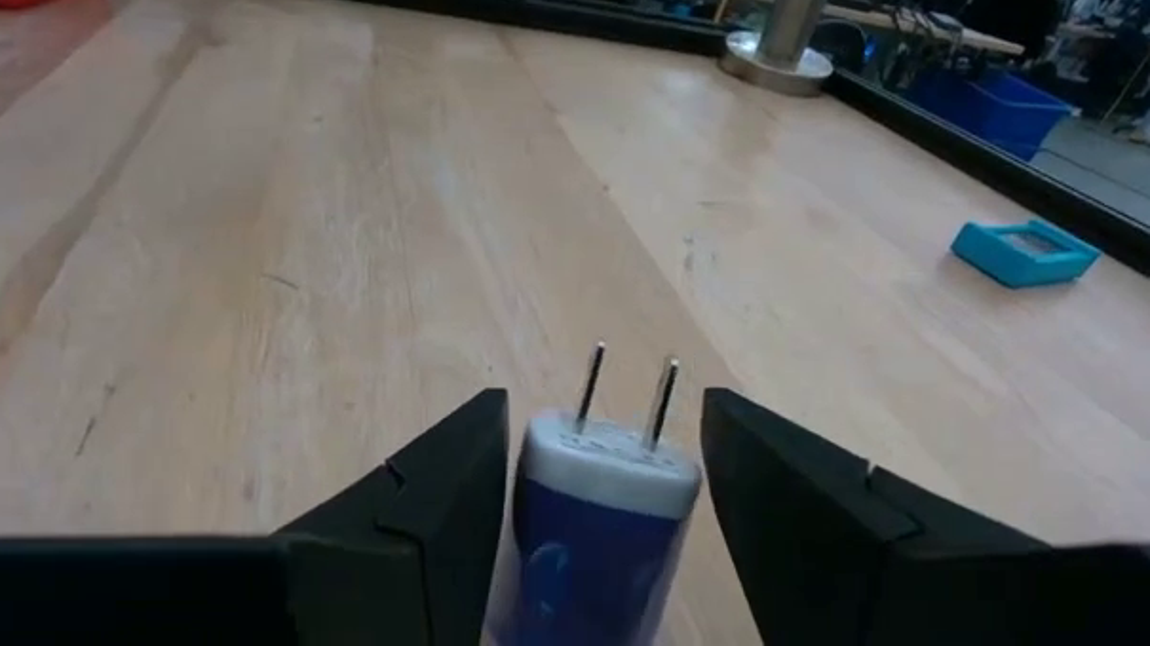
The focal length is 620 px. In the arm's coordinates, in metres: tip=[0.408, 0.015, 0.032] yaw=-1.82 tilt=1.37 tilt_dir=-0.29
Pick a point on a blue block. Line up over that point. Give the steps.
Blue block: at (1029, 255)
Spot straight below the gripper: (564, 546)
Error right in the picture ≈ 0.218 m
Error up in the picture ≈ 0.166 m
Picture right, in the arm's axes = (cos(yaw), sin(yaw)) = (cos(-1.82), sin(-1.82)) = (-0.247, -0.969)
Picture up, in the arm's axes = (-sin(yaw), cos(yaw)) = (0.969, -0.247)
Move = error right × picture right + error up × picture up = 0.218 × (-0.247, -0.969) + 0.166 × (0.969, -0.247) = (0.107, -0.252) m
Goal = tip + move = (0.408, 0.015) + (0.107, -0.252) = (0.515, -0.237) m
Length of the move = √(0.107² + (-0.252)²) = 0.274 m
Lined up to begin with (within 0.02 m)? 0.274 ≥ 0.02, so no
